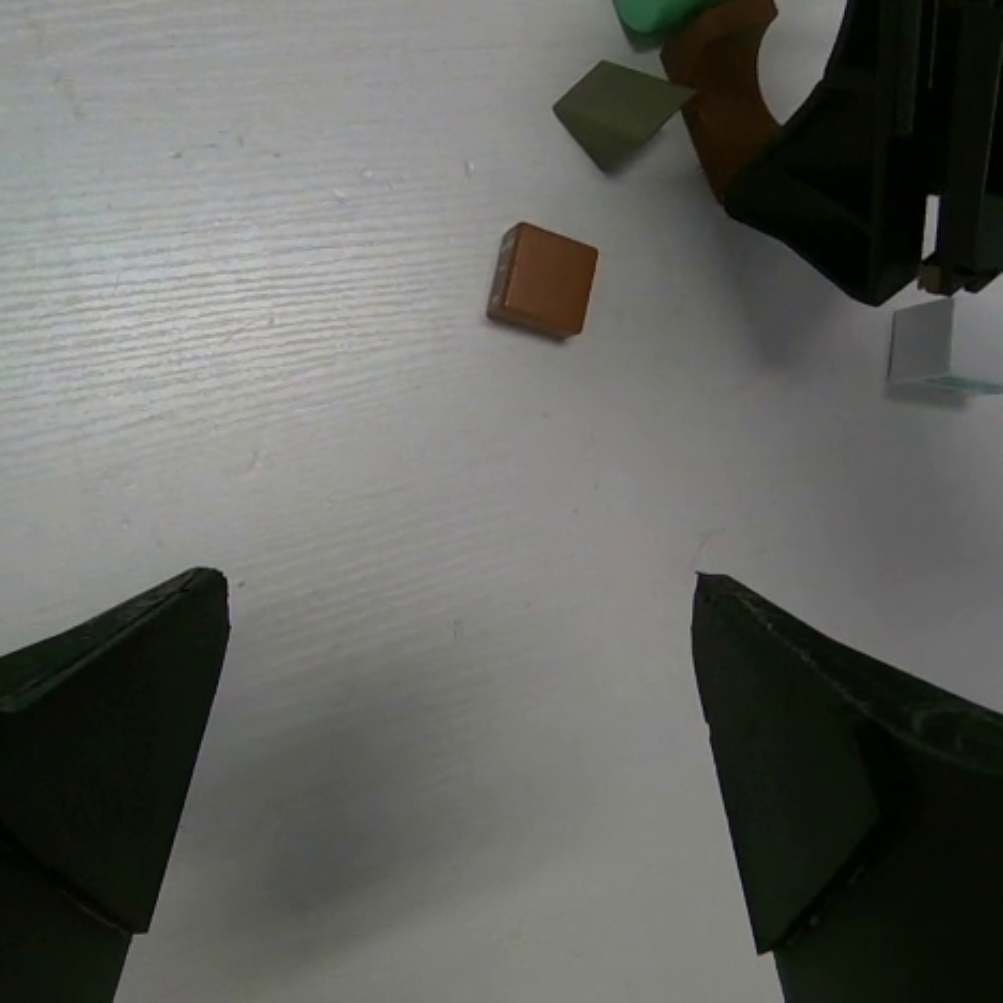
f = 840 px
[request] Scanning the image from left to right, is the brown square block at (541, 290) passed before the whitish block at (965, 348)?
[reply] Yes.
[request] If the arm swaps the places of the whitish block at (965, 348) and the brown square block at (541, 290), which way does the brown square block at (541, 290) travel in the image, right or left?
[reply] Right.
